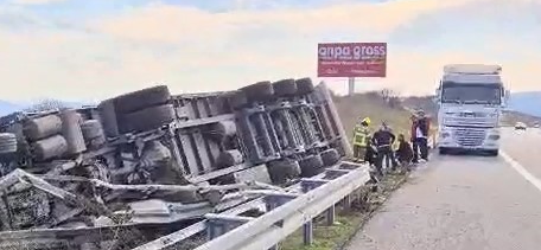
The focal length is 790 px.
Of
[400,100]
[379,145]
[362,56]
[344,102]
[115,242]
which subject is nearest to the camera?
[115,242]

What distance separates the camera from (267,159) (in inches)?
459

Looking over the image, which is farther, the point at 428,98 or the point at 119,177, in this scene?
the point at 428,98

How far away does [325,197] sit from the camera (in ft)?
27.4

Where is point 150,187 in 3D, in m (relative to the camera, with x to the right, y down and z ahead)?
(-1.31, 0.68, 8.49)

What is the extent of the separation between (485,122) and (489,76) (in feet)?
6.11

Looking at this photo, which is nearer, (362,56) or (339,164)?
(339,164)

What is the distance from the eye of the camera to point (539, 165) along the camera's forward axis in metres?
21.5

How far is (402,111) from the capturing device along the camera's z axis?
6498 centimetres

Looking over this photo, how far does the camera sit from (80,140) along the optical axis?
8618 mm

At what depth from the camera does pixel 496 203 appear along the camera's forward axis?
11.8 m

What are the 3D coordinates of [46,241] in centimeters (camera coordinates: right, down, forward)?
(-202, 105, 700)

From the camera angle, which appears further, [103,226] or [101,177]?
[101,177]

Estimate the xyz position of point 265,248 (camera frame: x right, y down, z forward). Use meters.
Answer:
(-0.04, 0.90, 5.76)

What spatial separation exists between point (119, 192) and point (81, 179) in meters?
0.87

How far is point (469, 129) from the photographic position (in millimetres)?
26430

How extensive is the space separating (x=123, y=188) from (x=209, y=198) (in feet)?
3.24

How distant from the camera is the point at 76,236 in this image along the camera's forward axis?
7261 mm

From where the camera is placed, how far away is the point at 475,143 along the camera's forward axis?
1035 inches

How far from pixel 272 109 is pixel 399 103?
2449 inches

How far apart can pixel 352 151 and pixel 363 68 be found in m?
28.4

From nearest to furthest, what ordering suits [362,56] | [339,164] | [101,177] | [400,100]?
[101,177] < [339,164] < [362,56] < [400,100]

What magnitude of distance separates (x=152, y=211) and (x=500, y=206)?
551 cm
